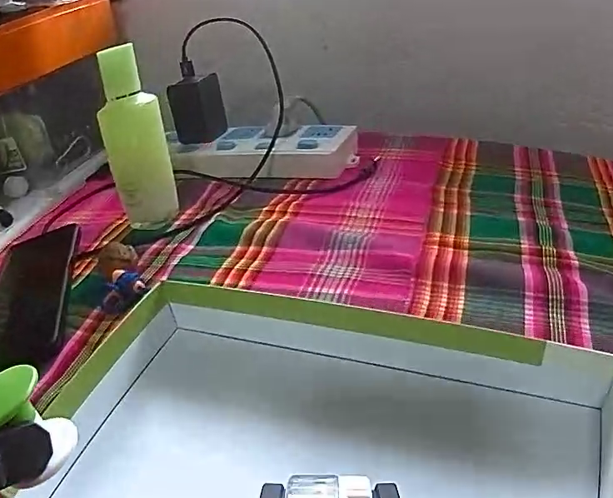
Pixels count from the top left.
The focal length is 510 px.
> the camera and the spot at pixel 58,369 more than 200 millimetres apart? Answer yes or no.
Yes
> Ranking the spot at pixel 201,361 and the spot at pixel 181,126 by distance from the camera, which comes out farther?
The spot at pixel 181,126
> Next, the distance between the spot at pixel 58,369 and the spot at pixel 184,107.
298 millimetres
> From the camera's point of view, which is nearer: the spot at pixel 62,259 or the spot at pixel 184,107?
The spot at pixel 62,259
